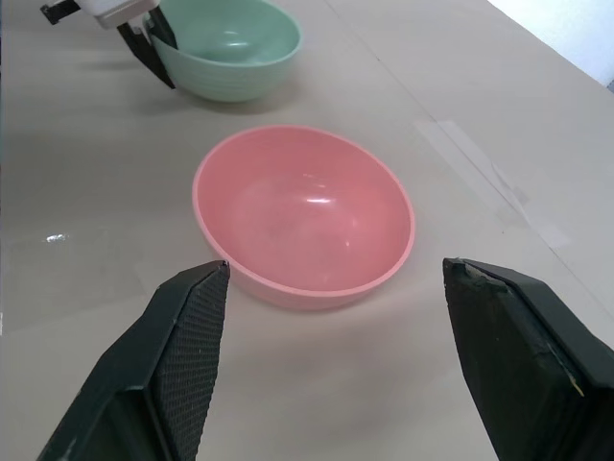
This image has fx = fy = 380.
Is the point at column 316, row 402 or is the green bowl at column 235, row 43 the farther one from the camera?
the green bowl at column 235, row 43
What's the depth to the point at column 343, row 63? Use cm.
44.0 centimeters
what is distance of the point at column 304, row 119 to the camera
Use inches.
14.0 inches
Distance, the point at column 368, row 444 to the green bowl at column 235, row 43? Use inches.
14.0 inches
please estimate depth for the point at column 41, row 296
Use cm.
20.9 centimeters
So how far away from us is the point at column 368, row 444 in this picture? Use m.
0.201 meters
